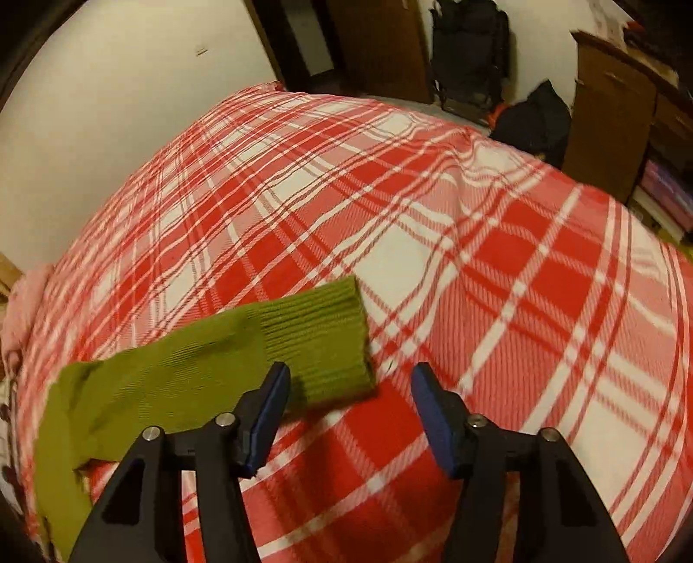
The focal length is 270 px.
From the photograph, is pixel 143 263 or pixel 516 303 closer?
pixel 516 303

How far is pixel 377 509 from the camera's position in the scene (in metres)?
0.101

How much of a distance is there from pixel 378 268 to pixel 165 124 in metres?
1.962

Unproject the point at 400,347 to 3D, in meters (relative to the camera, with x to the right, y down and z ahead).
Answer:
(0.028, 0.030, 0.144)

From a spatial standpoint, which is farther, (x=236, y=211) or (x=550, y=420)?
(x=236, y=211)

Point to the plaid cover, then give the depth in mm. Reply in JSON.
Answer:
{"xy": [477, 260], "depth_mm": 161}

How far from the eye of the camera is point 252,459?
65mm

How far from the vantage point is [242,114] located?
1.725 ft

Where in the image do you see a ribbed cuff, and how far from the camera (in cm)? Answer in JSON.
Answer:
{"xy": [321, 342], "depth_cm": 14.5}

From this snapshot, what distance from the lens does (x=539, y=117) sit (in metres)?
0.755

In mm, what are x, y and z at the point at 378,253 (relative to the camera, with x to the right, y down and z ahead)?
(20, -28, 178)

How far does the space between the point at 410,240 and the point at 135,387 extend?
25.8cm

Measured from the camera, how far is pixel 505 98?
105.5 cm

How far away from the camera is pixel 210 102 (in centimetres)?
129.6

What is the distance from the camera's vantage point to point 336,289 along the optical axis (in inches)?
6.26

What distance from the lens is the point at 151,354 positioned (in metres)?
0.175

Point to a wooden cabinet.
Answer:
(607, 108)

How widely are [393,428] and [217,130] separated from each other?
0.725 meters

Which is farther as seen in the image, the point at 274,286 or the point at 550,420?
the point at 274,286

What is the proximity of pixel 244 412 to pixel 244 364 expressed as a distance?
0.079m
